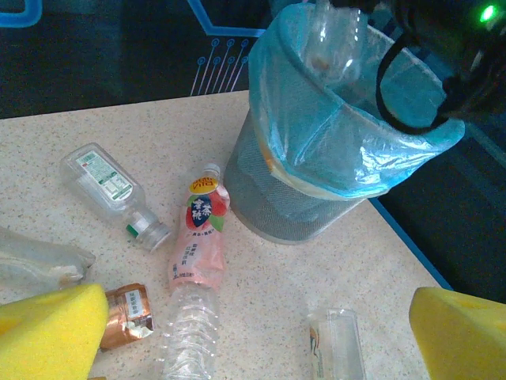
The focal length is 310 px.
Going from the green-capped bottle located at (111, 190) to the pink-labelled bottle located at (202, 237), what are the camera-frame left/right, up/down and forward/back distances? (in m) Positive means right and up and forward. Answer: +0.113, -0.061, +0.015
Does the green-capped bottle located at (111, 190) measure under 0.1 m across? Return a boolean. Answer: true
